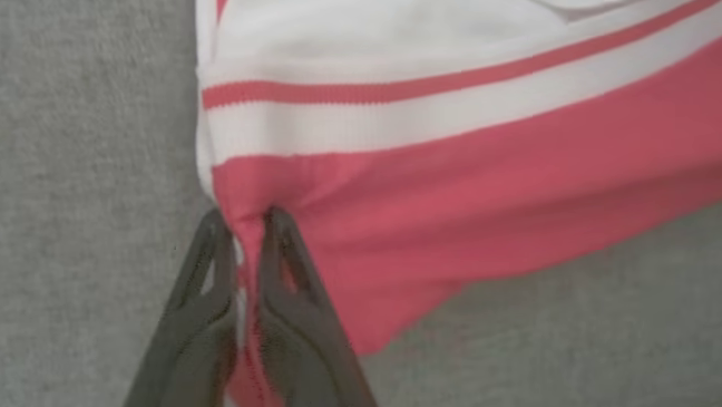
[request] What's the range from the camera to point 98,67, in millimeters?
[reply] Its depth is about 107 millimeters.
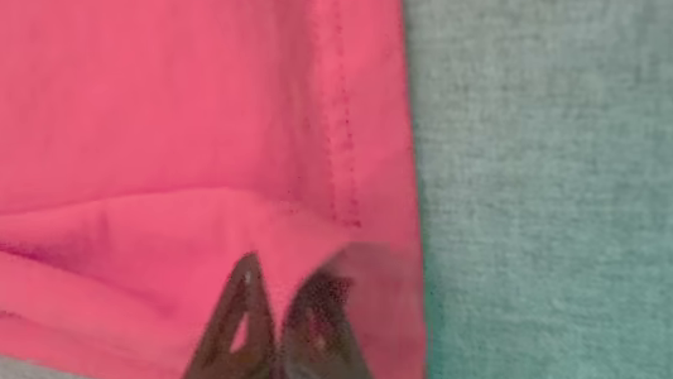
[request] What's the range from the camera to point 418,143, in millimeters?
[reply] Its depth is about 125 millimeters.
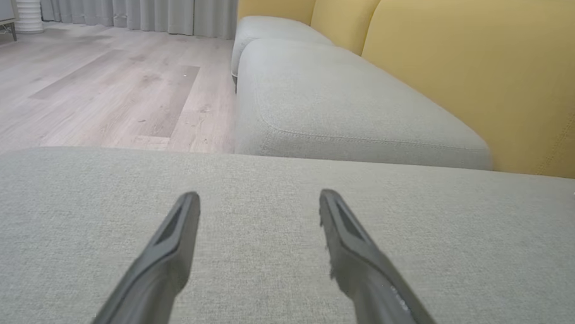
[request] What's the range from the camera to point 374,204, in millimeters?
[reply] Its depth is about 352 millimeters.
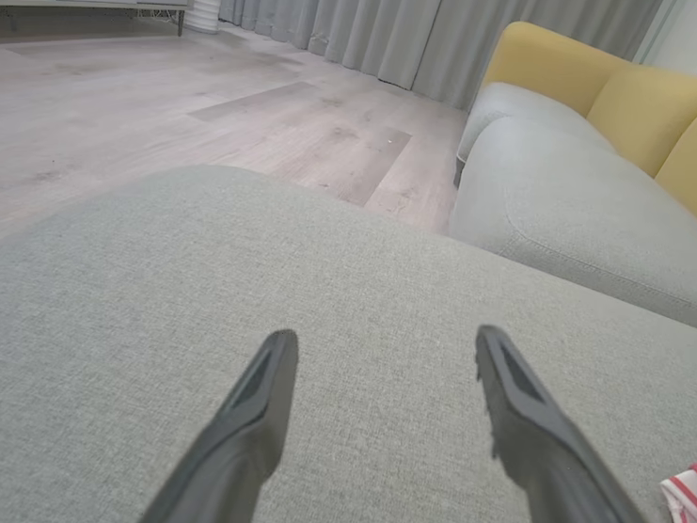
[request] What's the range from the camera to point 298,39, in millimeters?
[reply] Its depth is about 3832 millimeters.
